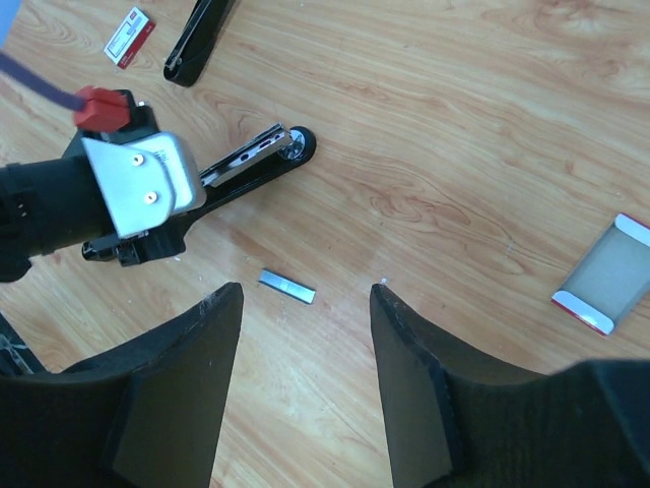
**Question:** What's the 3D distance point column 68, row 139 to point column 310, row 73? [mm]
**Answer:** 355 millimeters

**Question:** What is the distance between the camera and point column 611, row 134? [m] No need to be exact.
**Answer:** 0.27 meters

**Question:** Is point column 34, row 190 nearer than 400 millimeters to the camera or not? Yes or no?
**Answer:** Yes

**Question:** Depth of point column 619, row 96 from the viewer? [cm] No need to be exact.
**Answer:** 27 centimeters

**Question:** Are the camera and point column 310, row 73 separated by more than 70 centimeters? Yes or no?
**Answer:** No

